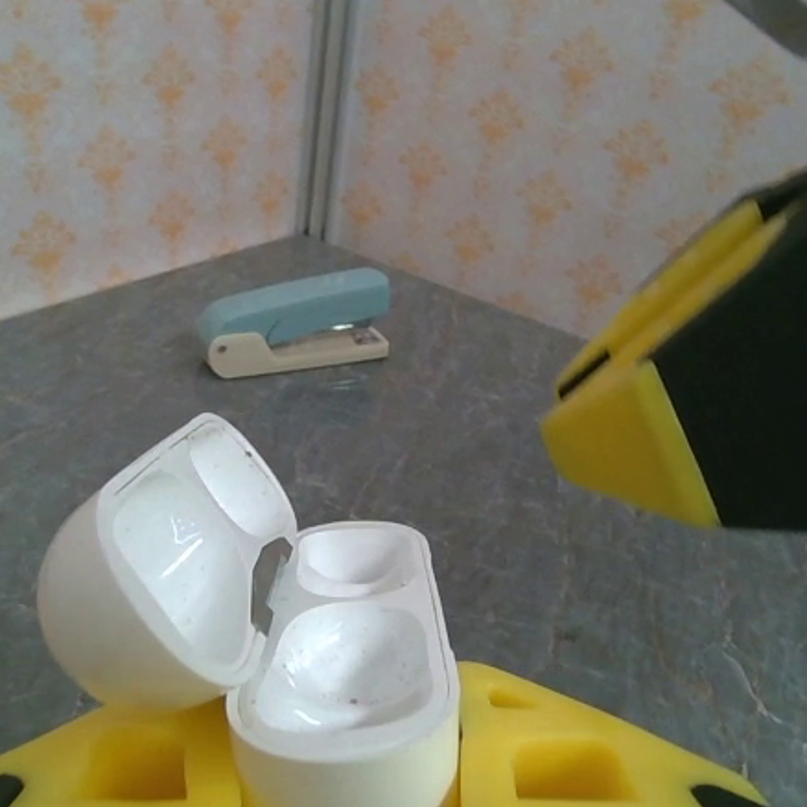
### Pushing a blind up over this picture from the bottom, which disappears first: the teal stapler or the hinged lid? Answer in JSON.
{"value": "the hinged lid"}

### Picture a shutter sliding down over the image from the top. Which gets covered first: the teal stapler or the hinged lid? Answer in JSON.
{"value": "the teal stapler"}

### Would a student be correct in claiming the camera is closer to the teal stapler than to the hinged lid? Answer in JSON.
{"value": "no"}

